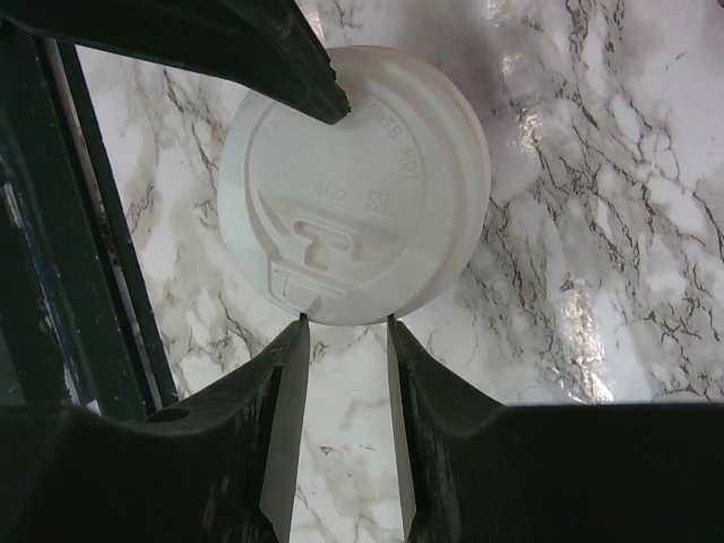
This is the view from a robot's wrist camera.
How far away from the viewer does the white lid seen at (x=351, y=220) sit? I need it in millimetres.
134
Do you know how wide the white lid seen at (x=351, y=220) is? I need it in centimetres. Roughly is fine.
9
